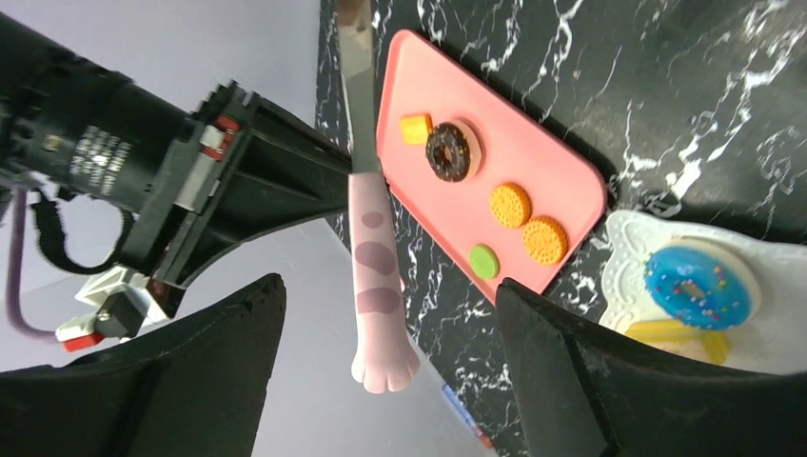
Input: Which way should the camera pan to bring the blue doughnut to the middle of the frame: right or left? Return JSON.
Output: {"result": "right"}
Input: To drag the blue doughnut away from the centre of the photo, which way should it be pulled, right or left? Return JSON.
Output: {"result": "right"}
